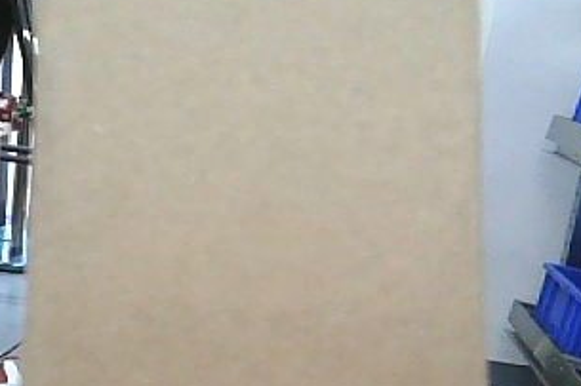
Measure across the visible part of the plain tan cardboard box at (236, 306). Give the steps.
Physical span: about 4.2 cm
Edges: (29, 306), (480, 306)
Apparent span = 480 - 29 = 451 px
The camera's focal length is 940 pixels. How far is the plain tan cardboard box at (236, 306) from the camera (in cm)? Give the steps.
Depth = focal length * physical span / apparent span = 940 * 4.2 / 451 = 8.8 cm
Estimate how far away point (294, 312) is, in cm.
8.6
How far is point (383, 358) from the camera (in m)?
0.09
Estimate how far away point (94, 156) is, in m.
0.09
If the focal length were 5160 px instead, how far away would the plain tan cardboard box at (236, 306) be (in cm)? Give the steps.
Depth = focal length * physical span / apparent span = 5160 * 4.2 / 451 = 48.1 cm
